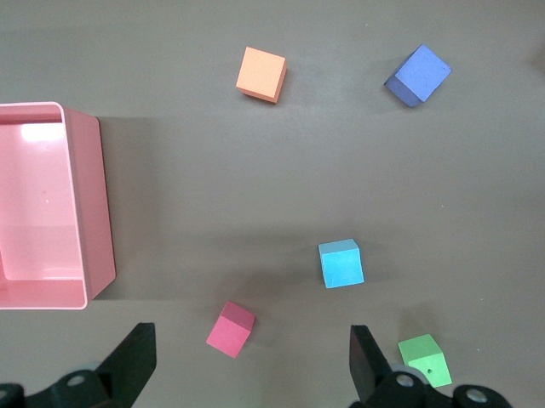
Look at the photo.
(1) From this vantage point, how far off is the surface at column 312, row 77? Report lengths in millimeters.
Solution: approx. 543 millimeters
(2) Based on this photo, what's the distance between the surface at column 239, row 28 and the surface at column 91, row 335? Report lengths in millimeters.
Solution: approx. 632 millimeters
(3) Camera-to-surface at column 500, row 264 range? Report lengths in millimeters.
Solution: approx. 573 millimeters
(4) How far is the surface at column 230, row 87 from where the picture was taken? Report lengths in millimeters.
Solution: approx. 553 millimeters
